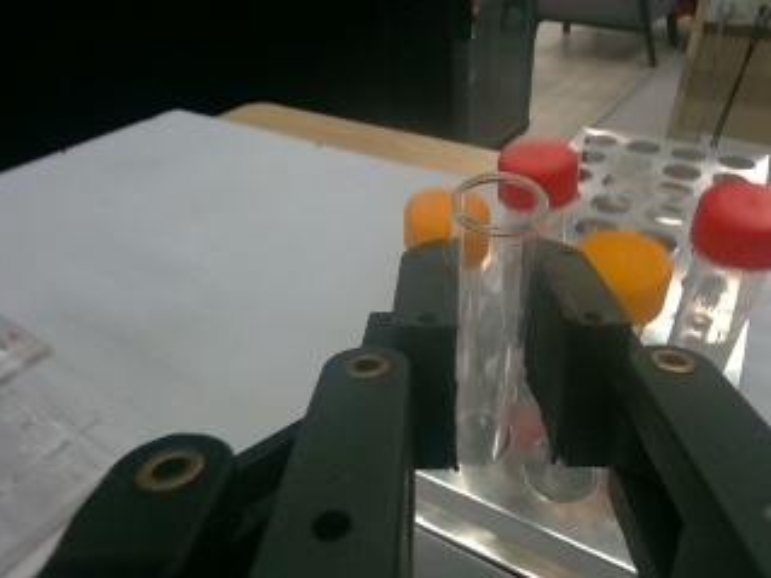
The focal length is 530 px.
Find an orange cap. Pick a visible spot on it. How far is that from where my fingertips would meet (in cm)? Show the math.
Where the fingertips would meet: pixel (493, 320), depth ~ 11.2 cm
Orange cap: pixel (627, 257), depth ~ 10.8 cm
Ahead = object depth - fingertip depth = 10.8 - 11.2 = -0.4 cm
Right of the fingertips ~ 2.7 cm
Down from the fingertips ~ -1.3 cm
Total distance = sqrt(ahead**2 + right**2 + down**2) = sqrt((-0.4)**2 + 2.7**2 + (-1.3)**2) = 3.0 cm
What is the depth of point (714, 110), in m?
1.342
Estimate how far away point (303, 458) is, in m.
0.056
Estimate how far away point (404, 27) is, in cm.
133.3
